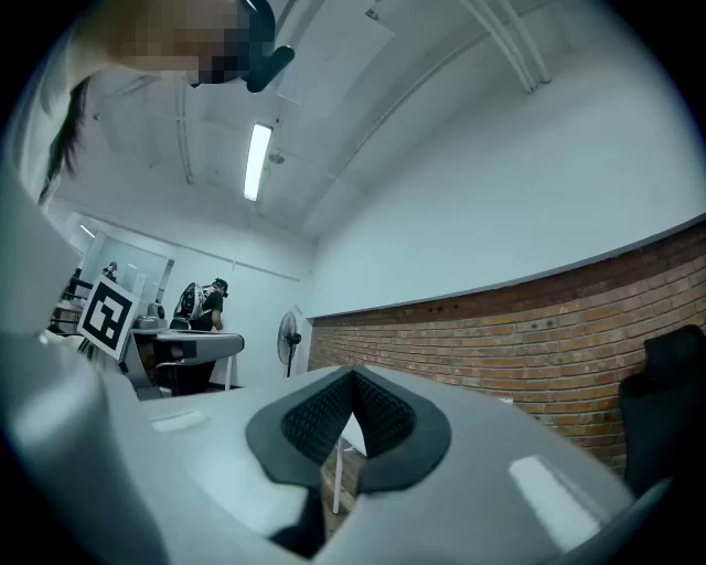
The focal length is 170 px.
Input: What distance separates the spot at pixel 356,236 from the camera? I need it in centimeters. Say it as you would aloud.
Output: two hundred twenty-two centimetres
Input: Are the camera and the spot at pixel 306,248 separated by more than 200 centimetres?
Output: yes
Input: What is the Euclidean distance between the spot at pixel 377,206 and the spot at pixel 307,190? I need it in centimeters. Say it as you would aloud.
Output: one hundred thirty-five centimetres
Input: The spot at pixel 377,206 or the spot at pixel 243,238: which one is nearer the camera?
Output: the spot at pixel 377,206
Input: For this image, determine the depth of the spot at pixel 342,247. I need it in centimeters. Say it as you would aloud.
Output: two hundred fifty-two centimetres
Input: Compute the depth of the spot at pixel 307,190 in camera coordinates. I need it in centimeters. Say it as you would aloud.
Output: two hundred fifty-four centimetres
